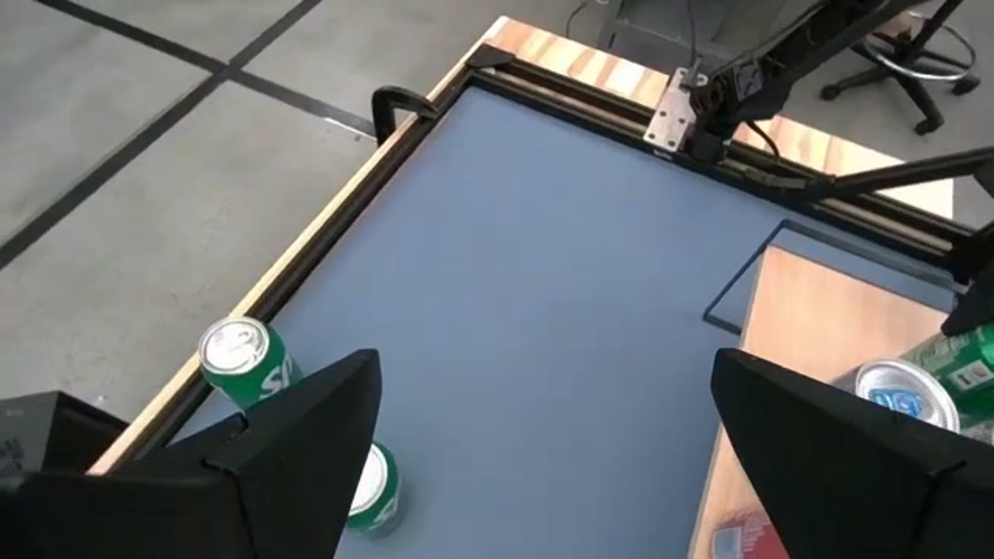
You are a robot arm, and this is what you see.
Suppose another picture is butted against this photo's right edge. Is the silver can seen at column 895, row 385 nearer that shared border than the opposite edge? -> yes
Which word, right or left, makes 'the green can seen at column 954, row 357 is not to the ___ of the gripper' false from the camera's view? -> right
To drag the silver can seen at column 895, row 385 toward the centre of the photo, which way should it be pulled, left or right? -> left
